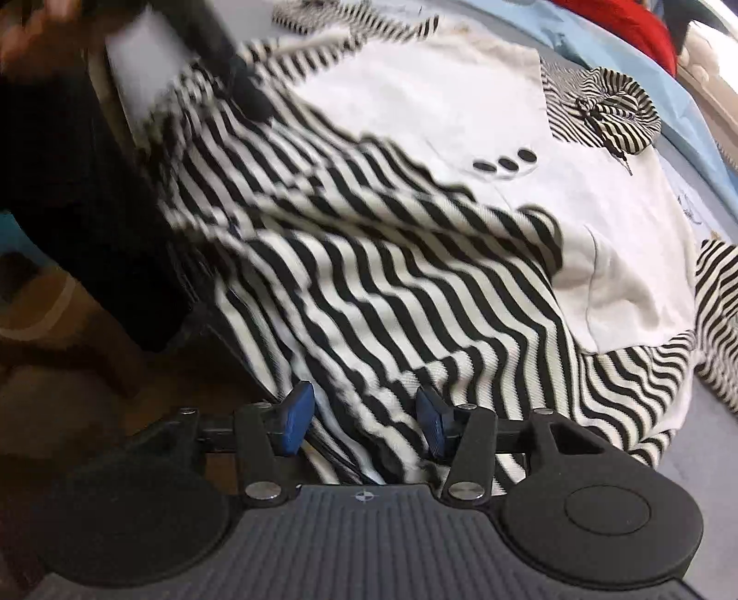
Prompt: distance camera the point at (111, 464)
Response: The depth of the point at (111, 464) is 52 mm.

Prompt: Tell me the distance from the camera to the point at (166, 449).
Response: Along the camera's viewing axis, the point at (166, 449) is 68 mm out.

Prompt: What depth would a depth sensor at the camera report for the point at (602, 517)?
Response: The point at (602, 517) lies at roughly 42 mm from the camera.

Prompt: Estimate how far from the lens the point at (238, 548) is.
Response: The picture puts the point at (238, 548) at a depth of 41 mm.

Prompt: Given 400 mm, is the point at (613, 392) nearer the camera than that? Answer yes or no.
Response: Yes

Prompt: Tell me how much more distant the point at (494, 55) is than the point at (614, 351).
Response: The depth gap between the point at (614, 351) and the farther point at (494, 55) is 202 mm.

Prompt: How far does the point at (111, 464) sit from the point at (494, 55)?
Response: The point at (494, 55) and the point at (111, 464) are 610 mm apart.

